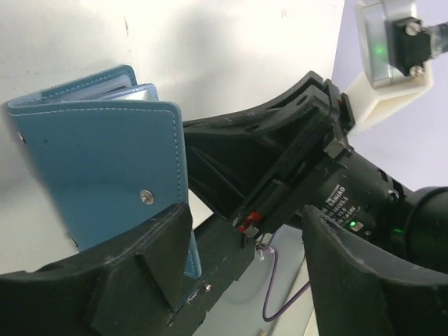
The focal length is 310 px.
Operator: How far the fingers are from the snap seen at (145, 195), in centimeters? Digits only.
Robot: 5
